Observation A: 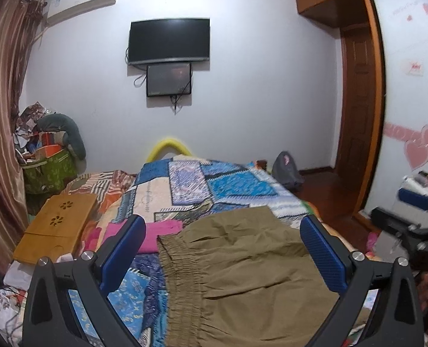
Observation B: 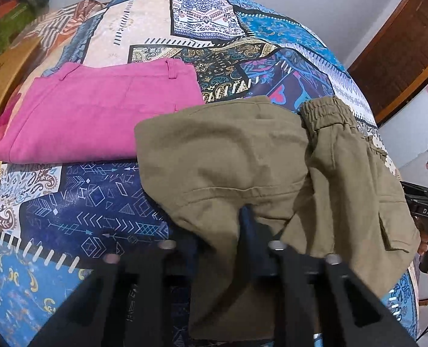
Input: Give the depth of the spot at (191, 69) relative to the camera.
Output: Its depth is about 0.23 m.
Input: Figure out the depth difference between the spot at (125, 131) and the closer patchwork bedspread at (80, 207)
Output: Roughly 0.05 m farther from the camera.
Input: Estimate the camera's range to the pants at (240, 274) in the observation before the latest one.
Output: About 0.32 m.
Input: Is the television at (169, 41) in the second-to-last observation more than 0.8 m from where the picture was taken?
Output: yes
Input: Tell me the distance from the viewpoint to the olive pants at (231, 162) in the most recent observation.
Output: The depth is 0.13 m.
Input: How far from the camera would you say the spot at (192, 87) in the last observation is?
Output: Looks like 0.20 m.
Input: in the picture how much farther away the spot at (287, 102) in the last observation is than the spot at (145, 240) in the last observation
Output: Close to 0.07 m.
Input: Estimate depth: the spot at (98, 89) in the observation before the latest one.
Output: Roughly 1.36 m.
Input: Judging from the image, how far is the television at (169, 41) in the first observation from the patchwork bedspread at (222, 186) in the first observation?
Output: About 1.37 m, straight-line.
